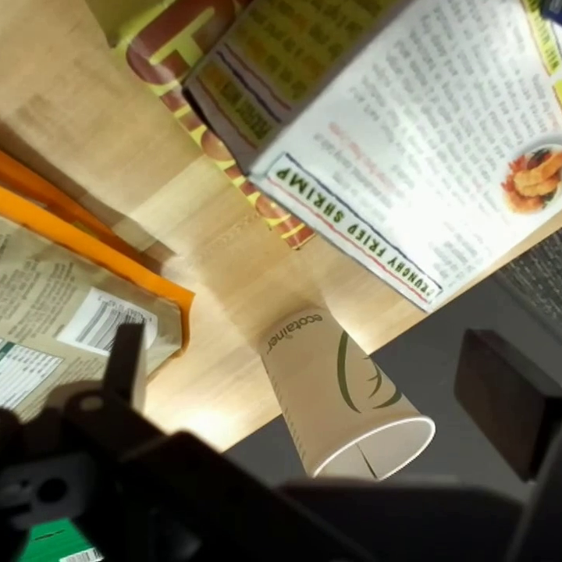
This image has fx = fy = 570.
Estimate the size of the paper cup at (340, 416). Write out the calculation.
True size ≈ 13.0 cm
Opposite edges: (264, 337), (394, 472)
Size in pixels = √((394 − 264)² + (472 − 337)²) = 187 px
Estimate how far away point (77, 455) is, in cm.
10.8
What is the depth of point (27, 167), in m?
0.259
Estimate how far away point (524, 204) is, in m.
0.218
